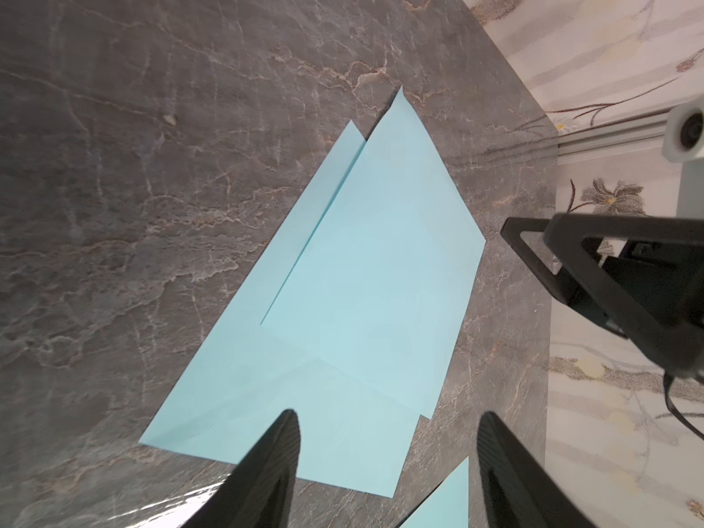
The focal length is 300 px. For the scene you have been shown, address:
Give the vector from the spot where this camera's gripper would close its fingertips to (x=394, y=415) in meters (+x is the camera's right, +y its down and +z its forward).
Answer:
(0.024, 0.063, 0.138)

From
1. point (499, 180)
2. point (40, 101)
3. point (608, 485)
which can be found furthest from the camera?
point (608, 485)

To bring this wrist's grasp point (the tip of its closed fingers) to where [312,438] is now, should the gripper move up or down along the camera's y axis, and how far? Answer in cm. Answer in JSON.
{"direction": "down", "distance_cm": 5.0}

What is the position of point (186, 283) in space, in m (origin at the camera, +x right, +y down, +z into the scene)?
(-0.072, 0.008, 0.140)

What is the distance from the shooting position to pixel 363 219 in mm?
205

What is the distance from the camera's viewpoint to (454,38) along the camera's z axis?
272 mm

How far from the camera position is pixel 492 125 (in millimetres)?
331

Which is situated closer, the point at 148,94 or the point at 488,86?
the point at 148,94

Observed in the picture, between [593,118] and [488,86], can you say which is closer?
[488,86]

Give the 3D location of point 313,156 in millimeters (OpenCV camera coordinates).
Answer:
(-21, -60, 178)

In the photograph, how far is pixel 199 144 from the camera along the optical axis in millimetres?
140

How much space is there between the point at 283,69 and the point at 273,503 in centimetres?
17.9

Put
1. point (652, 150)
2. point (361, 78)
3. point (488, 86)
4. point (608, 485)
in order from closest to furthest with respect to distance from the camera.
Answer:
point (361, 78) < point (488, 86) < point (652, 150) < point (608, 485)

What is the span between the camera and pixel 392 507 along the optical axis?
23.7cm

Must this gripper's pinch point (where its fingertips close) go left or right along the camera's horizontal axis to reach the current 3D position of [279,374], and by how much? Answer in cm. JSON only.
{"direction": "left", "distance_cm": 5.0}

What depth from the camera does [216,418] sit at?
0.15m

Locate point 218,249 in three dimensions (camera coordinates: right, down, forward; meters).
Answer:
(-0.062, -0.007, 0.148)

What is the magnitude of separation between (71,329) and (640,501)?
803mm

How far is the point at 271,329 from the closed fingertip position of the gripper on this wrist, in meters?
0.09

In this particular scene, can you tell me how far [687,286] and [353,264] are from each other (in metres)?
0.17

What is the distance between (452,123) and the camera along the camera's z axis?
0.899 ft

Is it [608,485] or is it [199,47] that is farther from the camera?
[608,485]

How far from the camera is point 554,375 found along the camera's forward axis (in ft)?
1.88

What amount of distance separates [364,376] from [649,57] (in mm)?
504

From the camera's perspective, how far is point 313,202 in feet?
0.59

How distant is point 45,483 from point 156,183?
10.7 cm

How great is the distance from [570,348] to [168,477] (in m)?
0.67
